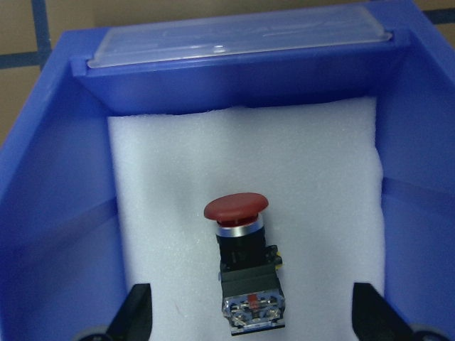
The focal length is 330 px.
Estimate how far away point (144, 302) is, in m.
0.134
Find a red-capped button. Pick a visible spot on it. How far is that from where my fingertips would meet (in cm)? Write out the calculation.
Where the fingertips would meet: at (254, 290), depth ~ 16.0 cm
Red-capped button: at (234, 209), depth ~ 18.2 cm
Ahead = object depth - fingertip depth = 18.2 - 16.0 = 2.2 cm
Right of the fingertips ~ -0.9 cm
Down from the fingertips ~ -3.6 cm
Distance = sqrt(ahead**2 + right**2 + down**2) = sqrt(2.2**2 + (-0.9)**2 + (-3.6)**2) = 4.3 cm
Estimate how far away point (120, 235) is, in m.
0.218
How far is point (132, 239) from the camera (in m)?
0.218
